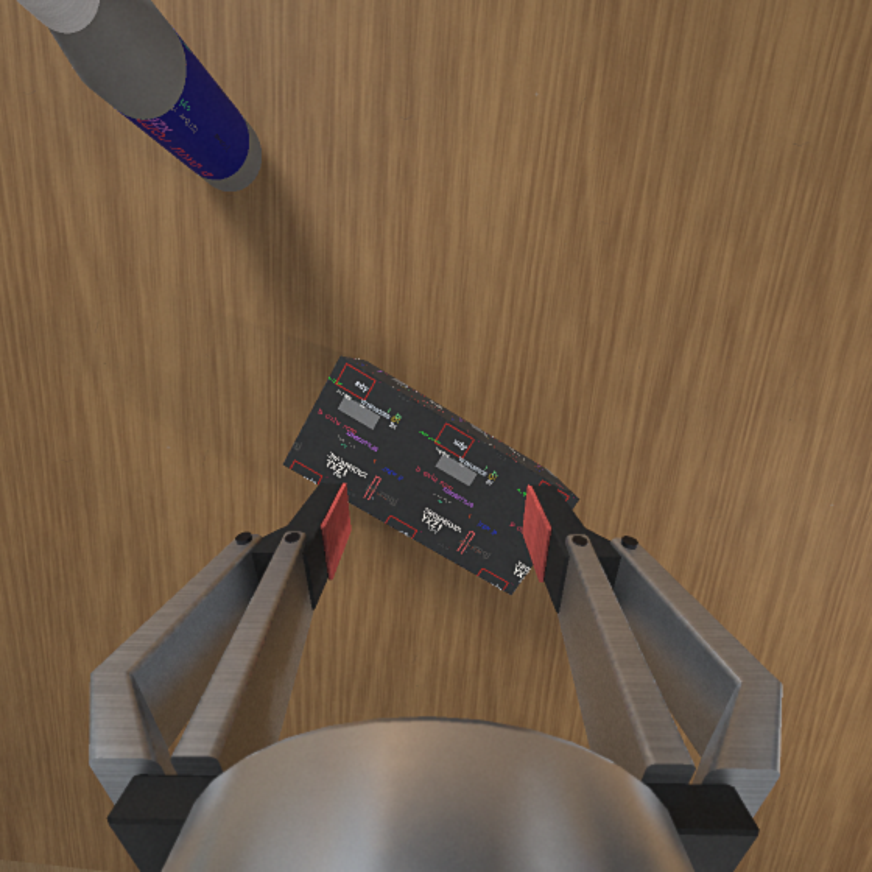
jaws-to-spot at [774, 231] translation (m; positive means left and down and forward)	-0.22, -0.12, 0.14
alignment offset from the tool axis to the bottle (m; positive means left and down)	0.13, -0.17
in-plane offset from the gripper axis to the spot at [313, 355] (m; use signs: + is left and down)	0.09, -0.04
TCP lateral offset to the spot at [770, 520] (m; use signs: + is left)	-0.25
Image up/down needed from the tool axis for the spot at [770, 520]	down
distance from fingertips to the box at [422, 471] (m)	0.05
forward gap from the fingertips along the approach axis to the bottle (m)	0.08
